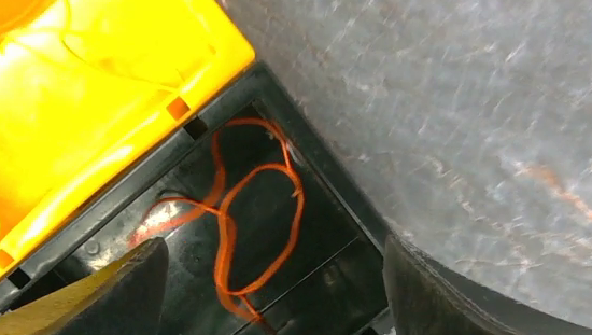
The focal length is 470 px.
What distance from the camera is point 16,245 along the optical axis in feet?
0.556

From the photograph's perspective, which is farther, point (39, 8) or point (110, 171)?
point (39, 8)

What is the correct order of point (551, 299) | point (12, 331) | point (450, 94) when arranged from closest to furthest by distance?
1. point (12, 331)
2. point (450, 94)
3. point (551, 299)

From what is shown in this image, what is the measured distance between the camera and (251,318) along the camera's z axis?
26.5 centimetres

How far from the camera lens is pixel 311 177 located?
0.258 m

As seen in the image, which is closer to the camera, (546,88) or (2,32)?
(2,32)

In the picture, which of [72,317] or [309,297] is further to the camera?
[309,297]

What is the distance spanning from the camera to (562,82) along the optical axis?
270 mm

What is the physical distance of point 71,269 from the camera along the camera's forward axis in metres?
0.249

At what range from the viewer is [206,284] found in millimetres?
260

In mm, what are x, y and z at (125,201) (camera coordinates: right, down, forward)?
(-65, 13, 173)

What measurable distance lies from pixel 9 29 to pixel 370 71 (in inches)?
7.28

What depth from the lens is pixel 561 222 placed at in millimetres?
283

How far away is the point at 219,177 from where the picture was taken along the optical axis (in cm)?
25.2

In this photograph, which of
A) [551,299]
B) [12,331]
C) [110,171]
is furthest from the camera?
[551,299]

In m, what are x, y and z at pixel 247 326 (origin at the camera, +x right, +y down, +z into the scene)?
(-0.028, 0.092, 0.264)

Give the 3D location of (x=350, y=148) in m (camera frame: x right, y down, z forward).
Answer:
(0.030, -0.010, 0.261)

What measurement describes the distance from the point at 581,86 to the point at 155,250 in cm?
25.6

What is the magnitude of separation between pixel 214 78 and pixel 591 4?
8.71 inches

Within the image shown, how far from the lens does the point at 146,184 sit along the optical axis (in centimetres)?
17.3

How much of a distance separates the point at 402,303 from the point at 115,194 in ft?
0.361

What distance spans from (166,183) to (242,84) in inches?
3.93

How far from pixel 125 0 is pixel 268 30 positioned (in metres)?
0.073
